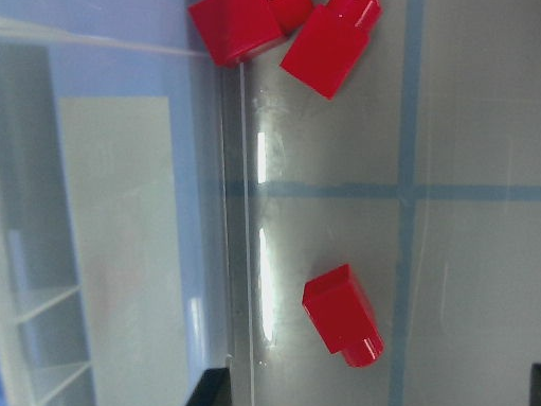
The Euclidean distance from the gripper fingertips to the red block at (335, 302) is 123 millimetres.
